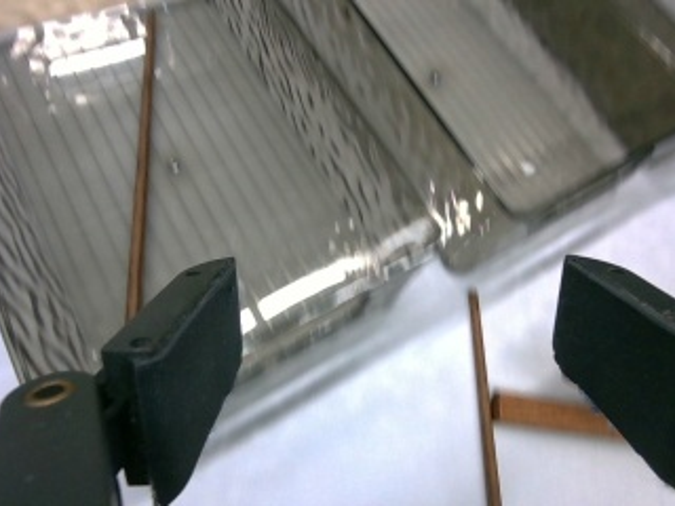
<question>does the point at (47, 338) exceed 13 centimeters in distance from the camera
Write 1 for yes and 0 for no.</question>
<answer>1</answer>
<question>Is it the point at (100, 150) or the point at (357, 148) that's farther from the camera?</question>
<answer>That's the point at (100, 150).</answer>
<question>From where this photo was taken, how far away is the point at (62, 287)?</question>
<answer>The point at (62, 287) sits about 23.2 centimeters away.</answer>
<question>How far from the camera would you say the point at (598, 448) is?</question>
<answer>23.2 centimeters or so.</answer>
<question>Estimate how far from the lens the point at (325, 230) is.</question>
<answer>The point at (325, 230) sits about 26.1 centimeters away.</answer>
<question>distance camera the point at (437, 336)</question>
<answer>It's 24.7 centimeters away.</answer>
